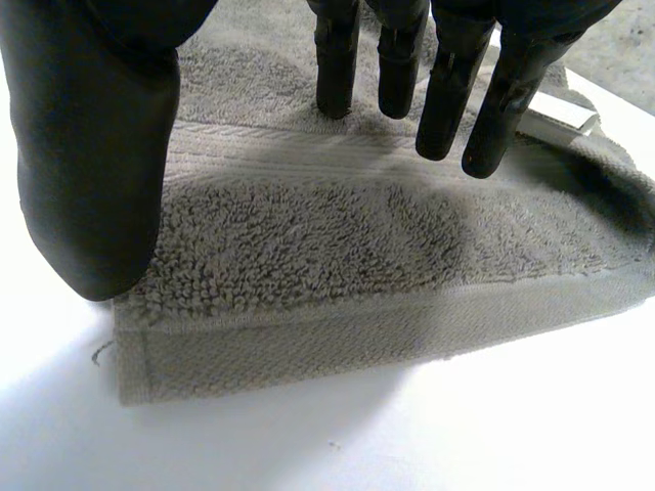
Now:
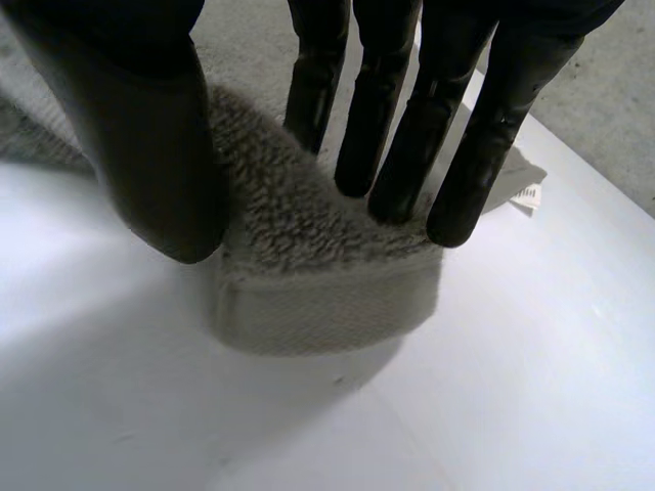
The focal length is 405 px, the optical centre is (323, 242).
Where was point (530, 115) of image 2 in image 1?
[597, 85]
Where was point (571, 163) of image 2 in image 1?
[647, 123]
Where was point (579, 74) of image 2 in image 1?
[644, 39]
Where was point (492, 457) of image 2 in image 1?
out of view
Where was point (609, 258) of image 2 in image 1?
out of view
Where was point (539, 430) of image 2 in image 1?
out of view
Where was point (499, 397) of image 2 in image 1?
out of view
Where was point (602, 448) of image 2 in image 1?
out of view
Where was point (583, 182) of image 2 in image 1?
out of view
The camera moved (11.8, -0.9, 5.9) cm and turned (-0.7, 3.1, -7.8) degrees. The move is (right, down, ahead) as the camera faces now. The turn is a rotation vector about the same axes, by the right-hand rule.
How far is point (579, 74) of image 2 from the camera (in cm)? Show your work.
In image 1: (644, 39)
Lens distortion: small
Without the rotation = (644, 39) rotated by (0.7, -3.1, 7.8) degrees = (635, 84)
Shift in x = 635 − 579 = 56 px
Pixels from centre = 635 − 323 = 312 px
Depth = (focal length × move right − pixels from centre × move ahead) ÷ shift = (405 × 11.8 − 312 × 5.9) ÷ 56 = (4779 − 1840.8) ÷ 56 = 2938.2 ÷ 56 = 52.5 cm
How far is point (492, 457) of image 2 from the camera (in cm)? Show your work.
In image 1: out of view, so can't triangulate
Depth by eye ≈ 23.5 cm
